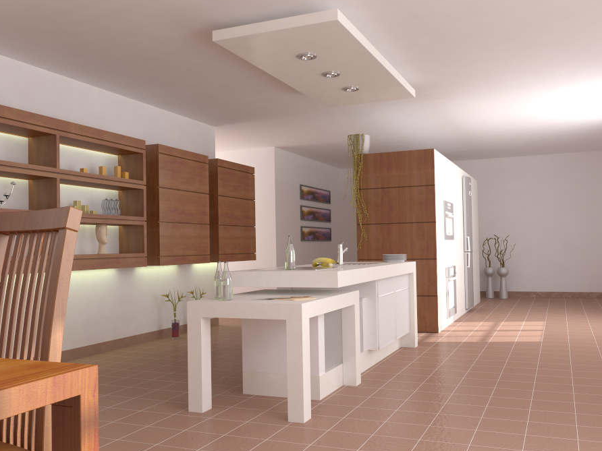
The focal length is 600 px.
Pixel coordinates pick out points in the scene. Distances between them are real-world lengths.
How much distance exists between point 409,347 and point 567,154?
6.39 meters

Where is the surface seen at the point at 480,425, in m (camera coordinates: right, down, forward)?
(0.94, 1.05, 3.10)

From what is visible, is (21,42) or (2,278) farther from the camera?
(21,42)

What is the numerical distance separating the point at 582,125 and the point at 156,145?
5.54 metres

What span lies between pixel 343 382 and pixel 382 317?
78cm

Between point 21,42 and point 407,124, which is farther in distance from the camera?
point 407,124

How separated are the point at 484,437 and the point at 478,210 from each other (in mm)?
8356

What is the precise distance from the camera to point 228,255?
7.08 metres

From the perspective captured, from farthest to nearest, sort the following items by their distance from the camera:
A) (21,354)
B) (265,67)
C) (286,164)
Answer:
(286,164) > (265,67) > (21,354)

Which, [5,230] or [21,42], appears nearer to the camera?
[5,230]

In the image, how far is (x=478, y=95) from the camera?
6194 mm

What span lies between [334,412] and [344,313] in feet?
2.72

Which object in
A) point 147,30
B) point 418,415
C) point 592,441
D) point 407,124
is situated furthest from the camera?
point 407,124

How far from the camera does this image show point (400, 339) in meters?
5.56

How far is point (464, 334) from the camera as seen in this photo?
6.24 meters

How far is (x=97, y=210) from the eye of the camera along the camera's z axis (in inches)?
218

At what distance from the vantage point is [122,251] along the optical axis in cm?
577

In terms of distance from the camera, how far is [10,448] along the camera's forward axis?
1.39 m

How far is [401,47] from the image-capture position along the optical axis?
4.67 metres

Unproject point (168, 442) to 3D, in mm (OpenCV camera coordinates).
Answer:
(-653, 1072, 2956)

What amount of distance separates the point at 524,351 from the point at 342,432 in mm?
2765

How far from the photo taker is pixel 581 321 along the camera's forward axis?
7095 millimetres

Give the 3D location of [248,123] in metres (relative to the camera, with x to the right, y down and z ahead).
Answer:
(-0.65, -1.26, 7.44)
